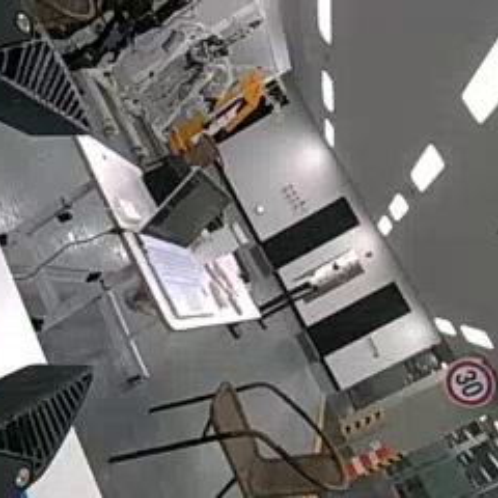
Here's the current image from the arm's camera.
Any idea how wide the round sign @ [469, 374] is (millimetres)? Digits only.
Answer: 463
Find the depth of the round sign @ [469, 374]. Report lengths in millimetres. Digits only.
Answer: 4350
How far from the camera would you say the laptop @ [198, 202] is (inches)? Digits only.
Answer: 50.9
